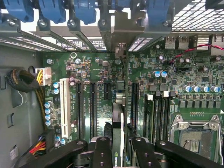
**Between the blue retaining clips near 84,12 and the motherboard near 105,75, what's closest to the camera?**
The blue retaining clips

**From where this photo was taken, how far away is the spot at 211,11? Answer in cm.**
9.9 centimeters

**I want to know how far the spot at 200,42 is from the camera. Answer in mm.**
168 millimeters

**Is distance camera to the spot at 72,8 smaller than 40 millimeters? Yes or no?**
No

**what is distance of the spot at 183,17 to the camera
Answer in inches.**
4.4 inches

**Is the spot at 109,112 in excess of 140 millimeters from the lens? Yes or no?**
Yes

